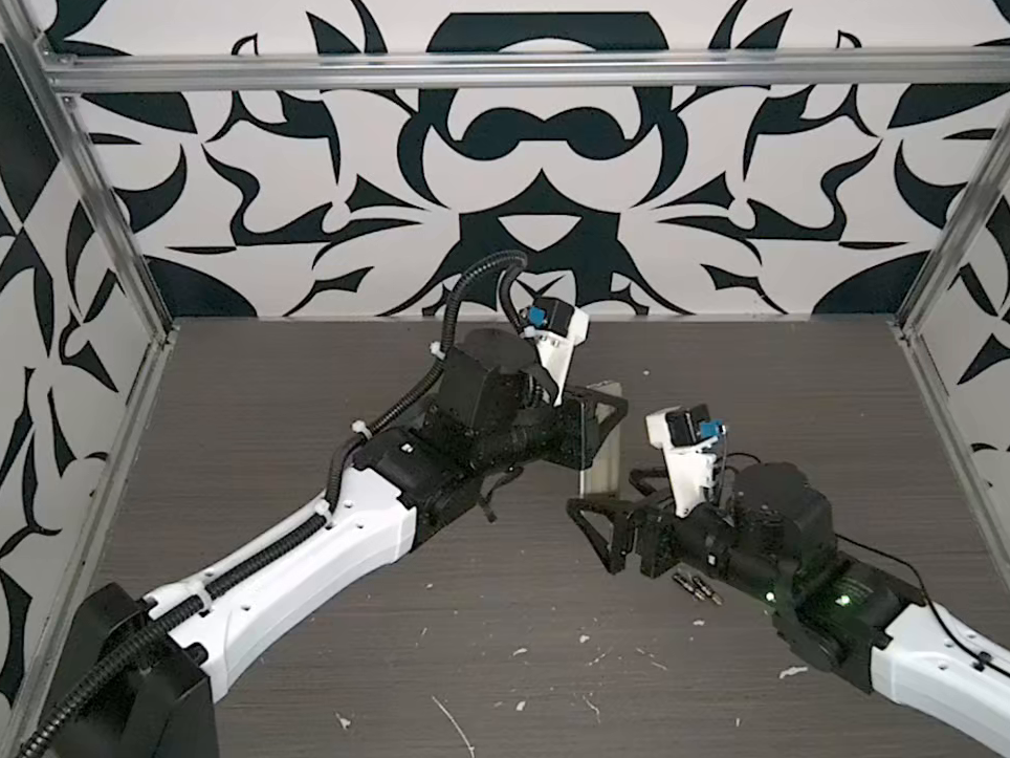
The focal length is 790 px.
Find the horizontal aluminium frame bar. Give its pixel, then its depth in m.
(66, 72), 0.930 m
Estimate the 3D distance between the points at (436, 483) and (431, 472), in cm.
1.0
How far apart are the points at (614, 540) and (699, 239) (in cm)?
63.2
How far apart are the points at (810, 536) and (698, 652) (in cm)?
38.3
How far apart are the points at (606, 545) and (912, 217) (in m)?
0.76
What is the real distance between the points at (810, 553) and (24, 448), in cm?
87.3
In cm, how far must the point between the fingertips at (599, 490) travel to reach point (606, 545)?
7.5
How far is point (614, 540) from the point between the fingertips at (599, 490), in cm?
9.9
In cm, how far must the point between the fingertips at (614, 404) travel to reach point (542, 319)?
13.9
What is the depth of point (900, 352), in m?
1.23
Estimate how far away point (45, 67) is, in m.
0.92
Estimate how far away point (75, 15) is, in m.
0.91
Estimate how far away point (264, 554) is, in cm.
49.1
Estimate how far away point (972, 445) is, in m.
1.14
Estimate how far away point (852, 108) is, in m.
1.01
